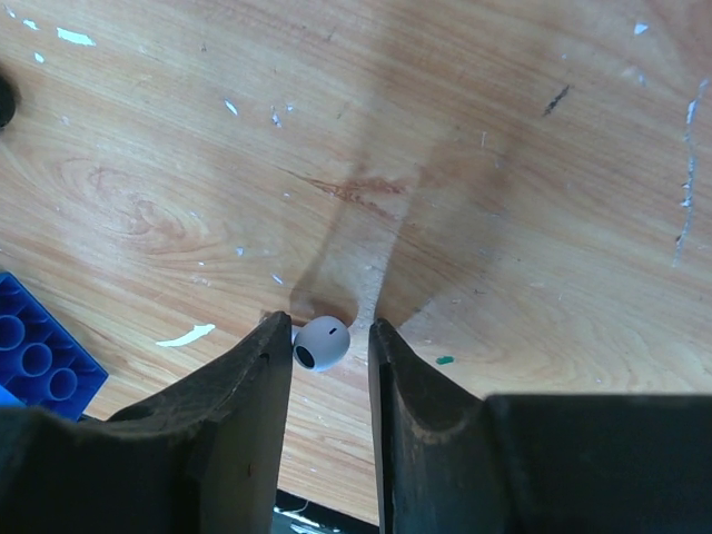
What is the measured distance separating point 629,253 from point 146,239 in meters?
0.134

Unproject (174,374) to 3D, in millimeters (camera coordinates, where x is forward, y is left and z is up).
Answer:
(200, 77, -45)

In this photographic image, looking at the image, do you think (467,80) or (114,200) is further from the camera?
(114,200)

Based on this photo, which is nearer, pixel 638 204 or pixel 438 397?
pixel 438 397

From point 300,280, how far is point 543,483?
0.384 ft

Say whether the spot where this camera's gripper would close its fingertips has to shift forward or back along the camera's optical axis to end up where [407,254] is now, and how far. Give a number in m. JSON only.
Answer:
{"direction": "back", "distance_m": 0.021}

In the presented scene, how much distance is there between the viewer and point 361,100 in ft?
0.334

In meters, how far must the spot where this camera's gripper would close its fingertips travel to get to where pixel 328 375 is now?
0.034

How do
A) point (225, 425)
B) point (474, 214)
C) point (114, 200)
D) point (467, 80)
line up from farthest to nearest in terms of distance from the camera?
point (114, 200), point (474, 214), point (467, 80), point (225, 425)

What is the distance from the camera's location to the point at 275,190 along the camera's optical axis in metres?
0.123

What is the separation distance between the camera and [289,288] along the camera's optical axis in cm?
14.8

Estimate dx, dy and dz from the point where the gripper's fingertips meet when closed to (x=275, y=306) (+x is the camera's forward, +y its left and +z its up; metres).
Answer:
(0.006, 0.018, 0.004)

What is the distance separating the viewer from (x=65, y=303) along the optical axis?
0.181 metres

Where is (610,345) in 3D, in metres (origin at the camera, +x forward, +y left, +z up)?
(0.134, -0.071, -0.022)

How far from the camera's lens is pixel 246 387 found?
89mm

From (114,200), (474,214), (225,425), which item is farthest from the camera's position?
(114,200)

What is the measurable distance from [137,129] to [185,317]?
74 millimetres

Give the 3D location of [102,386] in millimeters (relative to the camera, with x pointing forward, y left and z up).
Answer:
(223, 120, -57)

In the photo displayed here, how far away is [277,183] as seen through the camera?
121 mm

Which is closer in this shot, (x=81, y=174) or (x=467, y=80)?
(x=467, y=80)

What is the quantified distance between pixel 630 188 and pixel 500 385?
3.10 inches

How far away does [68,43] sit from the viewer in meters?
0.107

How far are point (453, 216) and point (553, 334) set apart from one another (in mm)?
49

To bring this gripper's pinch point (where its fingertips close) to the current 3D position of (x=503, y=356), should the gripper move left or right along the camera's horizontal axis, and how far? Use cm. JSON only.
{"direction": "right", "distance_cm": 5.4}

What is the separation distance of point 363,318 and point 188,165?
0.068 meters

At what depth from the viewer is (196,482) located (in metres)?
0.059

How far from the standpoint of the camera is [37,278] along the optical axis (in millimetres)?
175
